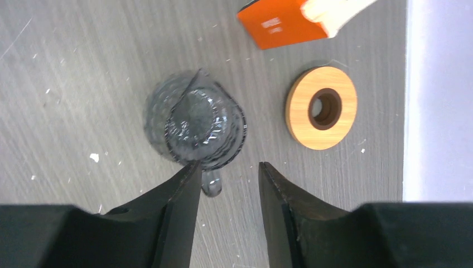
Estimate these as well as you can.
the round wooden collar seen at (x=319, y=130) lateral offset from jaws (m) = right by 0.129
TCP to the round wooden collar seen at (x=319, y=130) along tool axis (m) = 0.150
